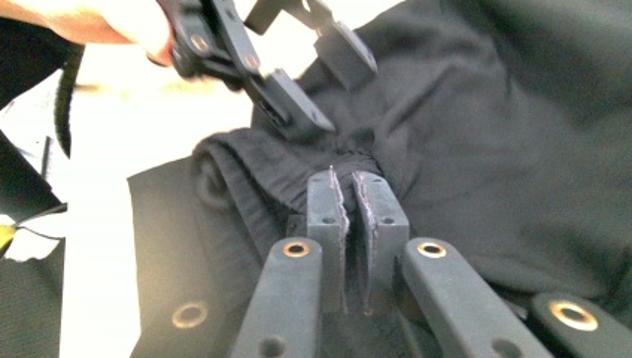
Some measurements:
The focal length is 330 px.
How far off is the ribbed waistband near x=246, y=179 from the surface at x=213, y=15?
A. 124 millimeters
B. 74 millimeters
B. 74 millimeters
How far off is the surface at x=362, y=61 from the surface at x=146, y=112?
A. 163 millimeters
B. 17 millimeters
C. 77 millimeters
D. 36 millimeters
A. 163 millimeters
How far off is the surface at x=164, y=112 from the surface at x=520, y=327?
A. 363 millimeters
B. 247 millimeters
B. 247 millimeters
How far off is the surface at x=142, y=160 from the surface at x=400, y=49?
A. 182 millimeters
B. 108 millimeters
A. 182 millimeters
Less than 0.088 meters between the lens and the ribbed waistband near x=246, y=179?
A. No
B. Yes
A. No
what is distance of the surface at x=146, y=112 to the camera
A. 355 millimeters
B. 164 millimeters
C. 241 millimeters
C. 241 millimeters
